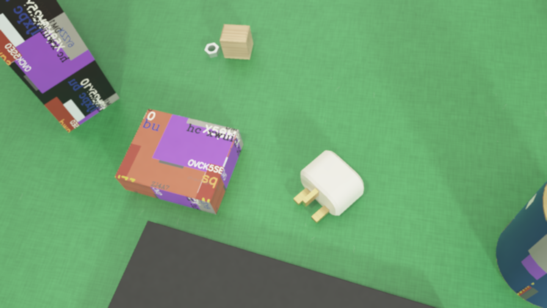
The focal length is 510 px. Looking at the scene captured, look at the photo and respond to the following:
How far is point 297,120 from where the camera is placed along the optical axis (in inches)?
18.86

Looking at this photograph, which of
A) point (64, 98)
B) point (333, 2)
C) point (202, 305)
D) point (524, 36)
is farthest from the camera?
point (333, 2)

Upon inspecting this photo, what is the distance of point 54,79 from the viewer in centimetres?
44.2

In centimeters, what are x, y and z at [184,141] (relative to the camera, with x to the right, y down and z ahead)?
(-7.7, -1.1, 44.7)

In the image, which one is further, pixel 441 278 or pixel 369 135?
pixel 369 135

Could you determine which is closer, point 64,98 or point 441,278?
point 441,278

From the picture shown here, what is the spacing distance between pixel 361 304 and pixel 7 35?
0.33 metres

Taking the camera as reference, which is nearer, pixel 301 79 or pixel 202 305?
pixel 202 305

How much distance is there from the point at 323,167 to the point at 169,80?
195 mm

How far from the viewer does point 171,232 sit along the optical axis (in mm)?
417

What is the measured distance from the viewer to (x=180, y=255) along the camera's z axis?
16.04 inches

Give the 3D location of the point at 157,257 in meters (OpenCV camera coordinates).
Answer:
(-0.092, 0.082, 0.408)

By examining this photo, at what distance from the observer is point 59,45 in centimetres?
42.2

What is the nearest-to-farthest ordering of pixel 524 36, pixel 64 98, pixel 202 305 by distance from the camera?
pixel 202 305, pixel 64 98, pixel 524 36

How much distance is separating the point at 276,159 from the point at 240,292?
127mm

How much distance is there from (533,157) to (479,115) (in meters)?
0.06

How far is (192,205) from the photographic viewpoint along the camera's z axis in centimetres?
43.9

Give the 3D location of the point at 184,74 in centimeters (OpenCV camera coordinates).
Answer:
(-8.9, -8.0, 51.7)

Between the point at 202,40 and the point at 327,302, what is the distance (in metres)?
0.30

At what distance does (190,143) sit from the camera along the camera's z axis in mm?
445

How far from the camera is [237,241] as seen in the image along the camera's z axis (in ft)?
1.41

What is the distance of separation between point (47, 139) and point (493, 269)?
16.30 inches

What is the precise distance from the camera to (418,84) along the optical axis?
48.4cm
